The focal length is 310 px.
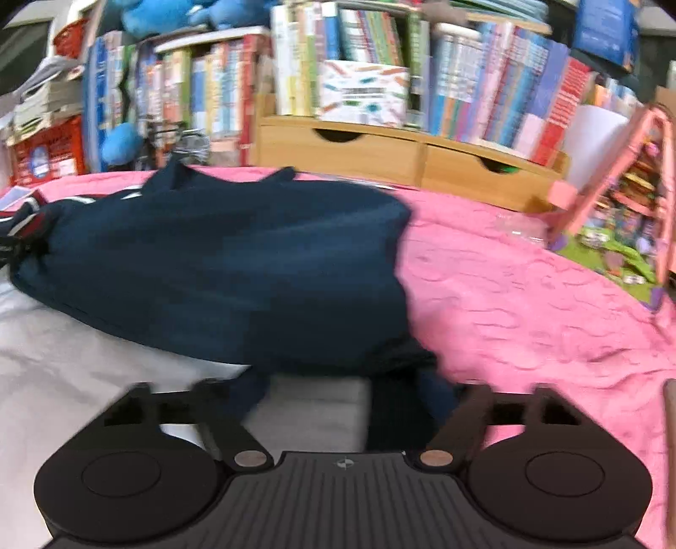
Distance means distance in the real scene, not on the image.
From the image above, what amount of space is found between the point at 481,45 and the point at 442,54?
0.209 feet

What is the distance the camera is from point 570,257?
31.1 cm

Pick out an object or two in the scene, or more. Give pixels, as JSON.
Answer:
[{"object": "white sheet", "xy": [64, 380]}, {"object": "hem", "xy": [397, 406]}, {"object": "pink toy house", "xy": [617, 220]}]

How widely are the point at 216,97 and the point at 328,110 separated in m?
0.202

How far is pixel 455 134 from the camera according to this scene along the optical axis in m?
0.408

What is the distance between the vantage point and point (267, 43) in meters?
0.365

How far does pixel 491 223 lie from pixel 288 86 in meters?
0.375

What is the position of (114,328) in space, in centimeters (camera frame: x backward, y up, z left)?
(-15.3, -2.1, 13.8)

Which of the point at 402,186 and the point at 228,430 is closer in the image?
the point at 228,430

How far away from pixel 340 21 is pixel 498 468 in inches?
21.80

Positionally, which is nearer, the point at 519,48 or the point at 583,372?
the point at 583,372

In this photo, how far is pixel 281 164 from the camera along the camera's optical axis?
0.434m

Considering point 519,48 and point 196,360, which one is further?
point 519,48

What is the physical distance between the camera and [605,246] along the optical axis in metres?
0.278

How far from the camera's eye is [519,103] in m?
0.374

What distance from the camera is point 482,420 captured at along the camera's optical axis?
0.231ft

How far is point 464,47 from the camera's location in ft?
1.071

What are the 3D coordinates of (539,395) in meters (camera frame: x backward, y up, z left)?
(-0.078, -0.030, -0.058)
